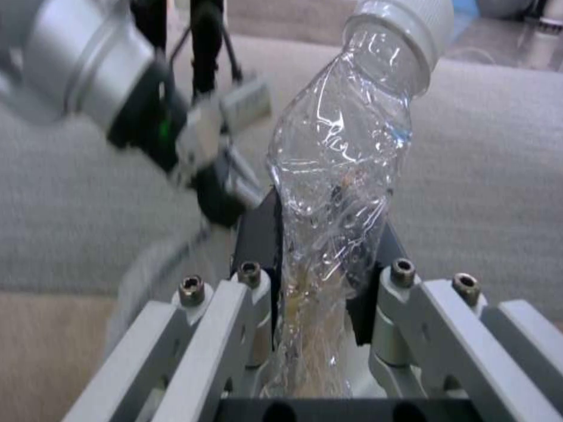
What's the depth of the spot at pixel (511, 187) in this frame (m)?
1.091

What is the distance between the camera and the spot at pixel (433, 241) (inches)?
34.1

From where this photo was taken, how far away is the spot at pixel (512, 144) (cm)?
134.3

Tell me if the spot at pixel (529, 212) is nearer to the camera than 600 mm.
no

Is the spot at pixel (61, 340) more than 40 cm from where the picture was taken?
yes

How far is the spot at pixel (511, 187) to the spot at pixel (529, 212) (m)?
0.124

